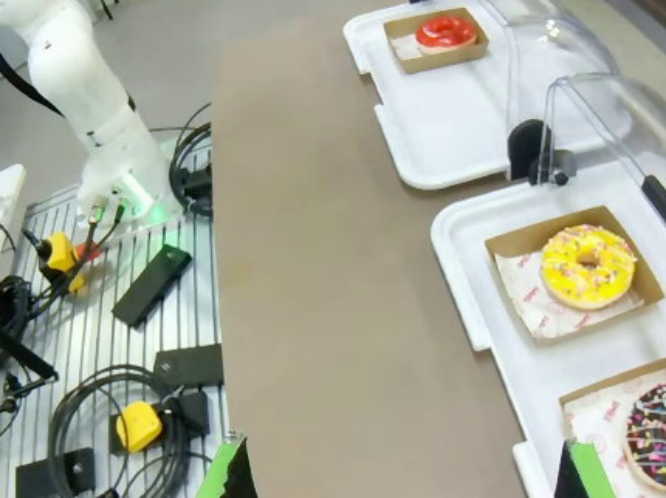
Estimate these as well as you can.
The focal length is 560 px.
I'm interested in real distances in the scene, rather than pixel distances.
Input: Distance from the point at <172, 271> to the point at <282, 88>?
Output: 34.1 centimeters
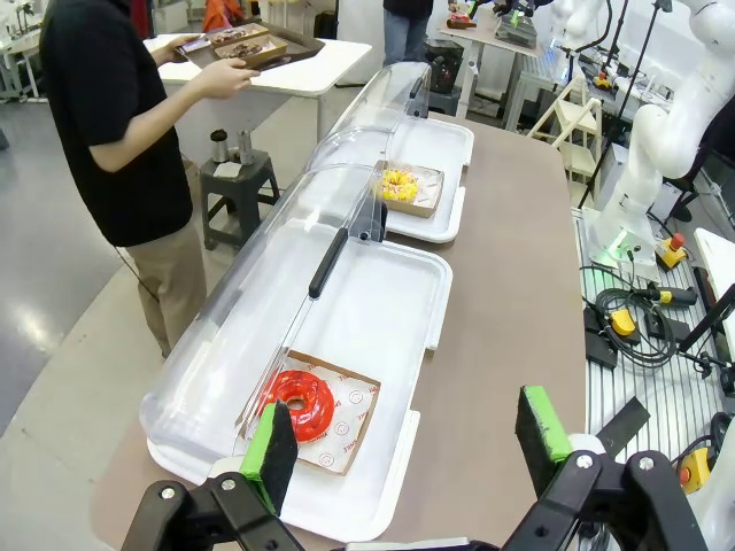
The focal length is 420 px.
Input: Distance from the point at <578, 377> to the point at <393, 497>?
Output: 34.6 centimeters
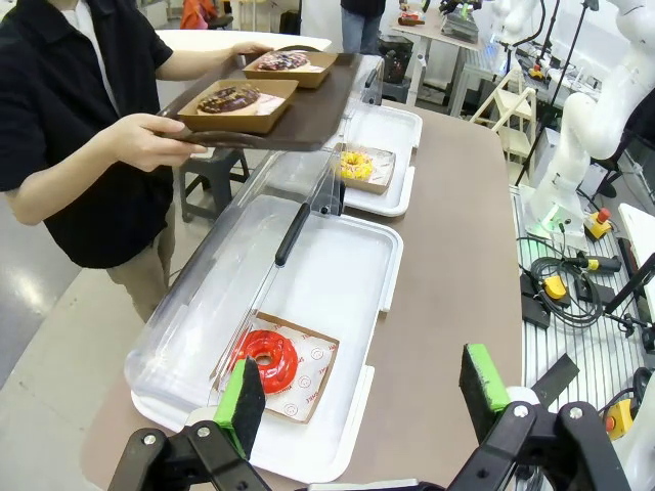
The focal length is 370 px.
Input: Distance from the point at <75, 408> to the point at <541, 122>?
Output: 291.3 centimeters
